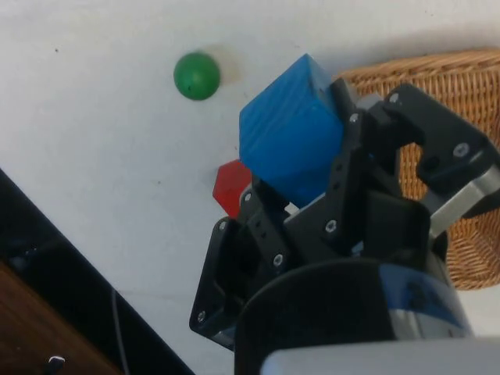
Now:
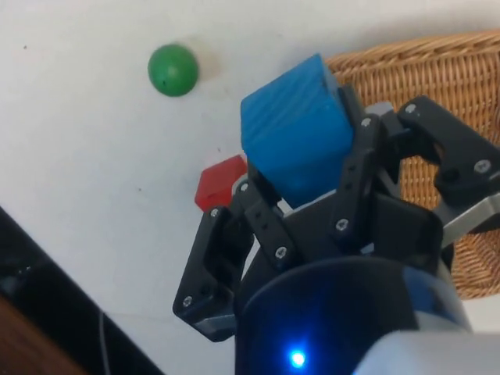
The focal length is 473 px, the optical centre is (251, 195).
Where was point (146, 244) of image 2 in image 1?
[163, 234]
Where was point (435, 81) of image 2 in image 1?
[441, 92]
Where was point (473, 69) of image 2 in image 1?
[477, 82]
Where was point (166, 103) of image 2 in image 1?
[190, 106]
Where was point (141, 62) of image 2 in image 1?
[167, 67]
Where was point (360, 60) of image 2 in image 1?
[373, 74]
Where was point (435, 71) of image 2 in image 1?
[442, 84]
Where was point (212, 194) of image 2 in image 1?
[230, 190]
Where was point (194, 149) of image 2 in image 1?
[212, 148]
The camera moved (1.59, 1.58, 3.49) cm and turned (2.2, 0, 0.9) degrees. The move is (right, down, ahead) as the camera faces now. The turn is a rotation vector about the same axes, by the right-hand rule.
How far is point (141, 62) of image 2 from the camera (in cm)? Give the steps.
In image 1: (167, 67)
Lens distortion: small
With the camera's turn undone = (167, 67) rotated by (-2.2, 0, -0.9) degrees = (166, 88)
Parallax in y = 88 - 62 = 26 px
Pixels from centre = 88 - 195 = -107 px
Depth = (focal length × move down - pixels from centre × move ahead) / parallax = (473 × 1.58 - (-107) × 3.49) / 26 = (747.34 - (-373.43)) / 26 = 1120.77 / 26 = 43.1 cm
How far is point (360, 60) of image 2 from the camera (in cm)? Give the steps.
In image 1: (373, 74)
Lens distortion: small
With the camera's turn undone = (373, 74) rotated by (-2.2, 0, -0.9) degrees = (370, 91)
Parallax in y = 91 - 60 = 31 px
Pixels from centre = 91 - 195 = -104 px
Depth = (focal length × move down - pixels from centre × move ahead) / parallax = (473 × 1.58 - (-104) × 3.49) / 31 = (747.34 - (-362.96)) / 31 = 1110.3 / 31 = 35.8 cm
